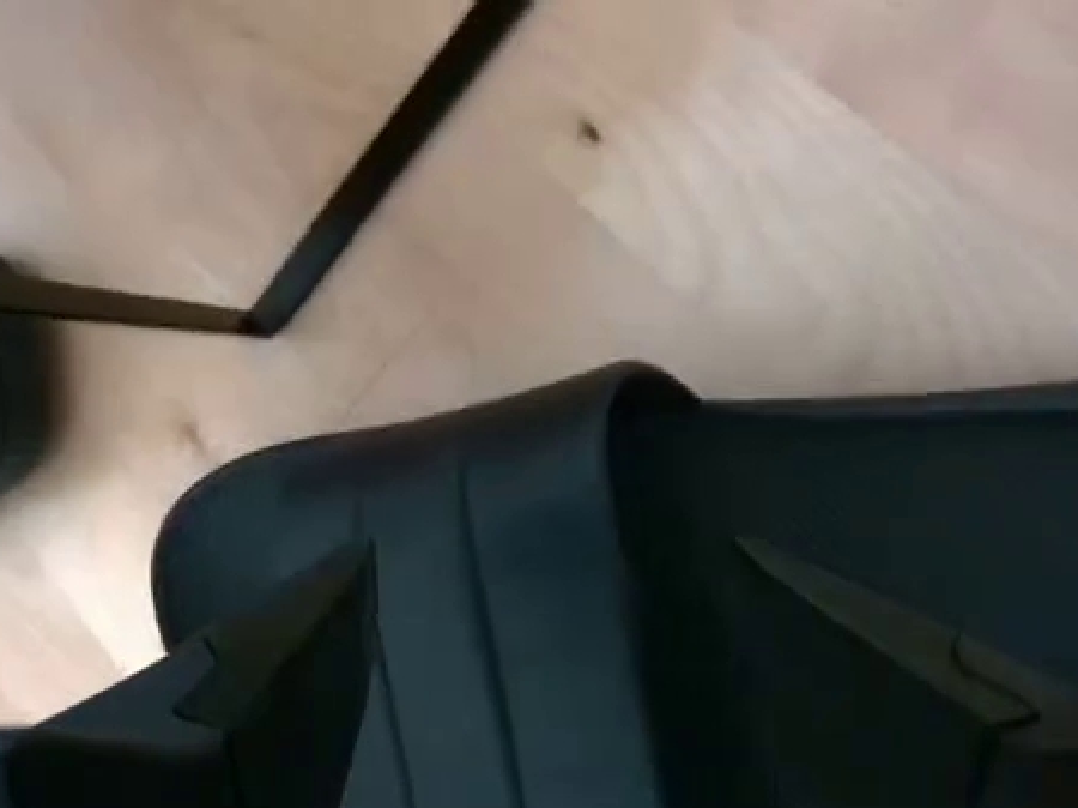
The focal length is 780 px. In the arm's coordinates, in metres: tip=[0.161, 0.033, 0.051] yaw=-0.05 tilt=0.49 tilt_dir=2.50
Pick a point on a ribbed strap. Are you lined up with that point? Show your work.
Ribbed strap: at (516, 552)
Going straight down, the gripper lands at: (596, 527)
Offset right in the picture ≈ -0.015 m
Offset up in the picture ≈ -0.006 m
Picture right, in the arm's axes = (cos(yaw), sin(yaw)) = (cos(-0.05), sin(-0.05)) = (0.999, -0.050)
Picture up, in the arm's axes = (-sin(yaw), cos(yaw)) = (0.050, 0.999)
Move = offset right × picture right + offset up × picture up = -0.015 × (0.999, -0.050) + (-0.006) × (0.050, 0.999) = (-0.015, -0.005) m
Target = tip + move = (0.161, 0.033) + (-0.015, -0.005) = (0.146, 0.028) m
Distance to move = √((-0.015)² + (-0.005)²) = 0.016 m
Lined up (within 0.02 m)? 0.016 < 0.02, so yes
